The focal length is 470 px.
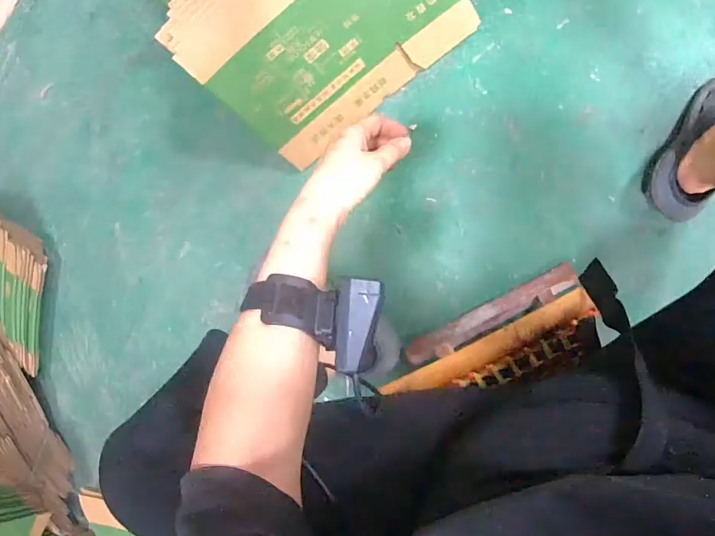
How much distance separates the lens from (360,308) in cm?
33.4

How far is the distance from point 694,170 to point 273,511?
23.09 inches

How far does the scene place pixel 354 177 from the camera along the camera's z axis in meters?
0.362

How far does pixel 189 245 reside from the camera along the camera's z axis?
31.07 inches

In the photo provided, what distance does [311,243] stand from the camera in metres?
0.334

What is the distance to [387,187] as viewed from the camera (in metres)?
0.677

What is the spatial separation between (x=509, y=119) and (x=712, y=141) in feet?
0.951

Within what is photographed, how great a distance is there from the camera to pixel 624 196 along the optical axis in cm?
59.5

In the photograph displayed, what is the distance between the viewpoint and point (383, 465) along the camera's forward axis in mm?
369

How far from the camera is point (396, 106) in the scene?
26.09 inches

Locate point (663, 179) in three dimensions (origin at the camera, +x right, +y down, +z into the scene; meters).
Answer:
(0.403, -0.113, 0.523)

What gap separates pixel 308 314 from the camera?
32.4 centimetres

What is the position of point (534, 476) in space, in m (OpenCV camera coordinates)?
(0.115, 0.149, 0.290)

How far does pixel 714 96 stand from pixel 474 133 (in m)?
0.368

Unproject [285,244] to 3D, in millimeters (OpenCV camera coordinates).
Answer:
(-51, -16, 331)

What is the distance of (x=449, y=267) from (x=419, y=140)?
0.190 meters

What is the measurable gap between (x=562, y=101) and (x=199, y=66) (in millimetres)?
506
